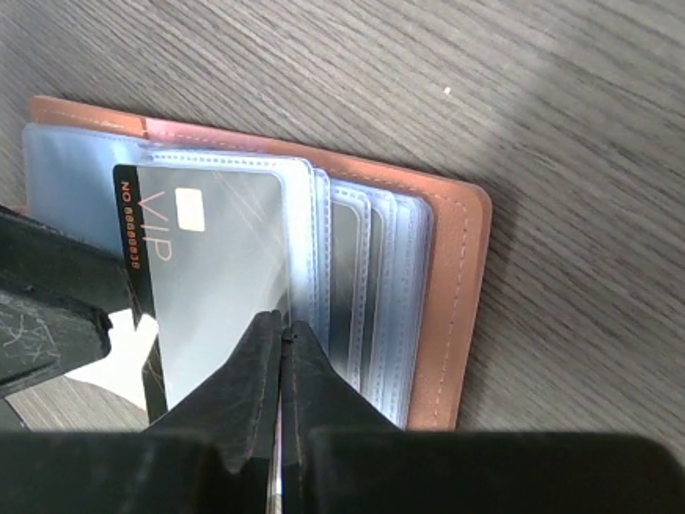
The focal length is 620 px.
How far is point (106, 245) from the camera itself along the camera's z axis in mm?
181

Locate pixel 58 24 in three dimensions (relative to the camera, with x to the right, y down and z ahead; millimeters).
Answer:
(-89, -73, 185)

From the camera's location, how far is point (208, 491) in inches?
1.63

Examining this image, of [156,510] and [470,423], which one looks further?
[470,423]

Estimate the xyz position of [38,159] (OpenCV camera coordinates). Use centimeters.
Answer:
(-9.7, -3.1, 18.8)

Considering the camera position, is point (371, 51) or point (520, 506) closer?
point (520, 506)

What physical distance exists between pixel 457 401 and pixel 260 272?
2.16 inches

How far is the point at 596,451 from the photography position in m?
0.04

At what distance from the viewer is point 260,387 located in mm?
95

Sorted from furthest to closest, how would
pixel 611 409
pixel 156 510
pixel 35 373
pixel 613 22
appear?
pixel 35 373, pixel 611 409, pixel 613 22, pixel 156 510

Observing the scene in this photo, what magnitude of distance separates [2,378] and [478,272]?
121 mm

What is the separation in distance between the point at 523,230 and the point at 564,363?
29 mm

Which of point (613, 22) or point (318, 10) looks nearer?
point (613, 22)

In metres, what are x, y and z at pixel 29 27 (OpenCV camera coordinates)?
(-0.103, -0.076, 0.193)

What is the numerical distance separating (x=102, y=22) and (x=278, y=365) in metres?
0.12

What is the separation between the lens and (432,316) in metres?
0.14

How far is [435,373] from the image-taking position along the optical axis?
141mm

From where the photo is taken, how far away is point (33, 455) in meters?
0.03

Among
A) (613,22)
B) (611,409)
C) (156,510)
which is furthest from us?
(611,409)

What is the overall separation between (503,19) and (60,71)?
0.474ft

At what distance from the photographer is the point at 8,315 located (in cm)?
14.5

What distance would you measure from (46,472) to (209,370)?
0.14 meters

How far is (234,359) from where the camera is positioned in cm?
11.0
